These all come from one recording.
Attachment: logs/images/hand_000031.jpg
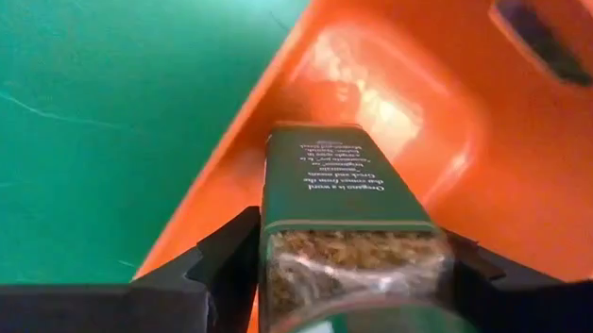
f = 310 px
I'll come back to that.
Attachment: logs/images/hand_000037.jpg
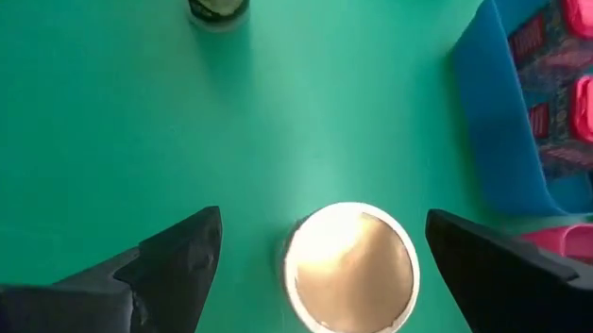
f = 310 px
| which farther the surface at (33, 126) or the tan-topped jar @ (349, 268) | the surface at (33, 126) |
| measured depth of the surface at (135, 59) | 26.3 centimetres |
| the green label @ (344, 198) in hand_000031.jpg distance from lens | 7.7 centimetres |
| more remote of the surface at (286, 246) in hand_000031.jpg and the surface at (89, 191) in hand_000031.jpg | the surface at (89, 191) in hand_000031.jpg |
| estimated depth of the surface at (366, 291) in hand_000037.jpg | 12.7 centimetres |
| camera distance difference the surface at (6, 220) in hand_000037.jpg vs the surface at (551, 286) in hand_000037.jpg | 15.7 centimetres |
